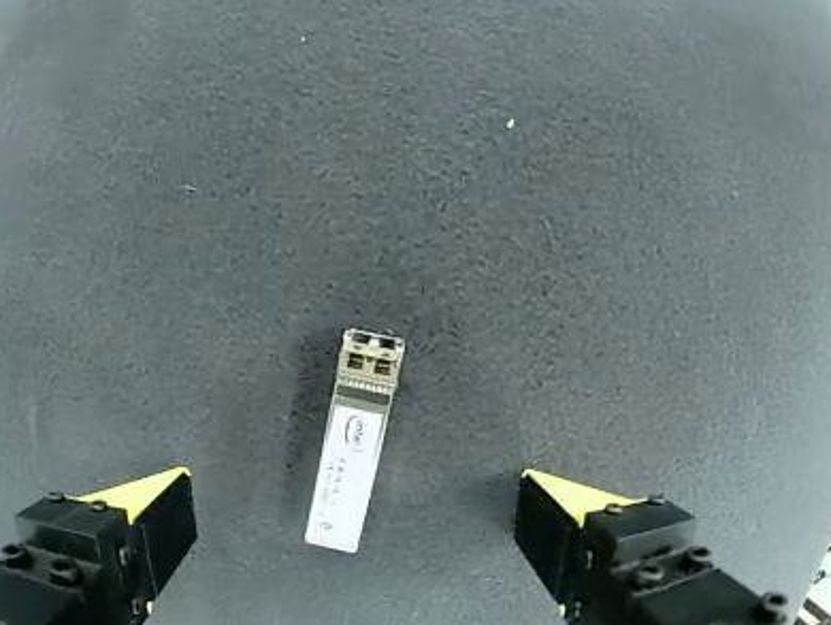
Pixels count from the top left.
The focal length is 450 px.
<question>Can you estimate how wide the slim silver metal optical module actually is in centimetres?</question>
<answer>1.3 cm.</answer>
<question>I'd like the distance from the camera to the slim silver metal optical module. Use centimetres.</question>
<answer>9.9 cm.</answer>
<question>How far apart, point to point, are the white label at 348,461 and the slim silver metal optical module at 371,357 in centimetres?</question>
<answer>2.5 cm.</answer>
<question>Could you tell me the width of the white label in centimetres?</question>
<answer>1.3 cm.</answer>
